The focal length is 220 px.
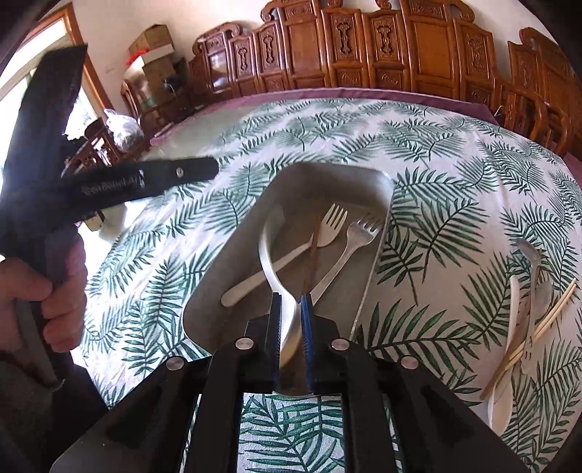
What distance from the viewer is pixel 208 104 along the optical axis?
4.813 ft

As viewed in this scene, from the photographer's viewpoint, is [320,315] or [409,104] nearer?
[320,315]

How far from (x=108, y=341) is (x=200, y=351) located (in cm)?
16.6

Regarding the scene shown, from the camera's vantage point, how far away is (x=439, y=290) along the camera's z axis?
16.8cm

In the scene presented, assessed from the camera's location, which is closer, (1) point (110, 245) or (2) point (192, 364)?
(2) point (192, 364)

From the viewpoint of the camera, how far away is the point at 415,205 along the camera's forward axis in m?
0.232

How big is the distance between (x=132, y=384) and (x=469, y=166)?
551 mm

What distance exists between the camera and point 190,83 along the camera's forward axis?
1.398 metres

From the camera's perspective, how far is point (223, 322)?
0.191 meters

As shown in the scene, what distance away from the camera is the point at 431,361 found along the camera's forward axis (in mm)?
135

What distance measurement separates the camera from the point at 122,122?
123.7cm

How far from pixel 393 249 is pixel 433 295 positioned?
6.3 centimetres

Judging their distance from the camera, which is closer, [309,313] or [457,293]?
[309,313]

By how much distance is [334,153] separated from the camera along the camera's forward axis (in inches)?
13.23

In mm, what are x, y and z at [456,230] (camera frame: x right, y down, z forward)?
(185, -17, 198)

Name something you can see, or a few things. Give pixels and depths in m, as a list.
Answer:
- tray (226, 291): 0.193 m
- spoon (267, 255): 0.205 m

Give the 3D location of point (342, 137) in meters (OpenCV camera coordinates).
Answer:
(0.096, -0.196, 0.365)

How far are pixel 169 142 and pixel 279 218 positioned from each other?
697 millimetres
